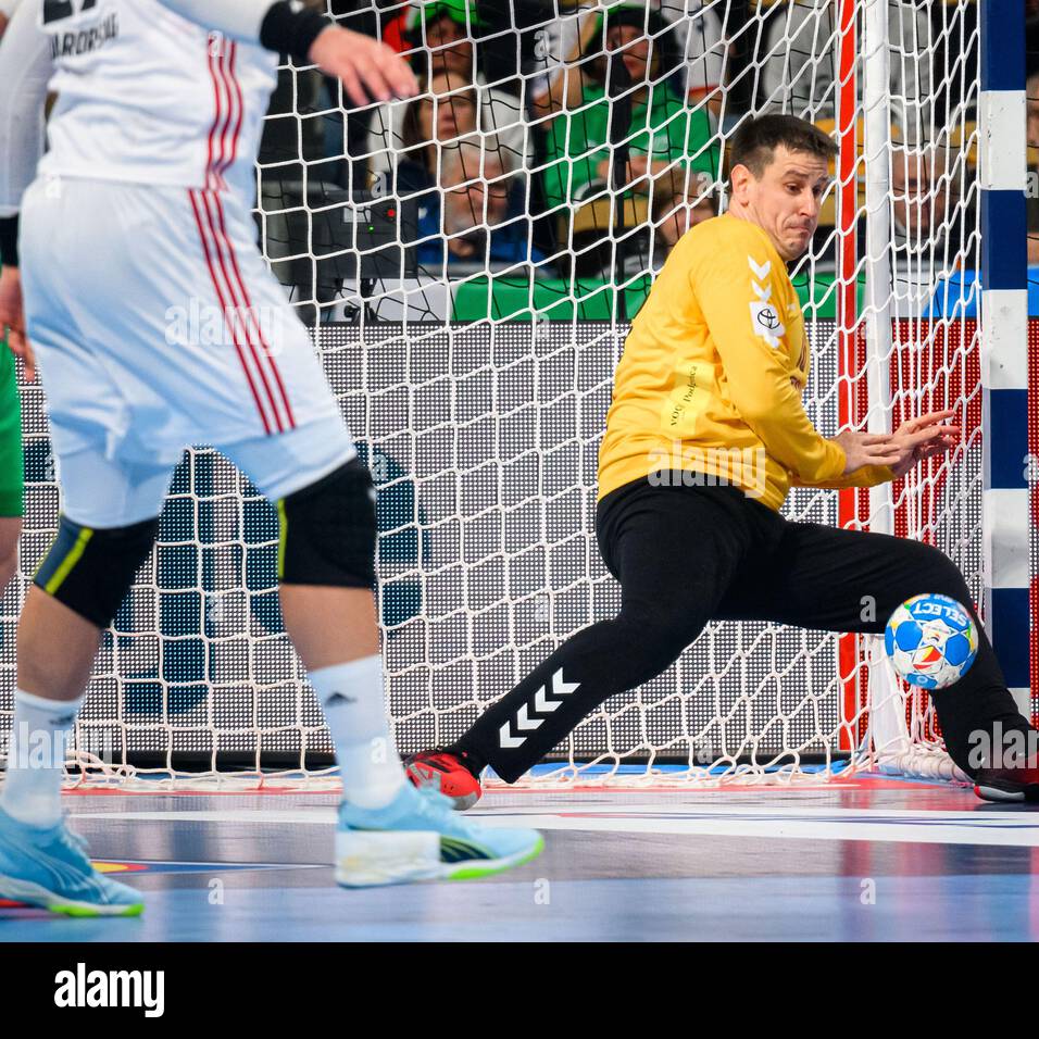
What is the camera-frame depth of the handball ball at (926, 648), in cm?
841.4
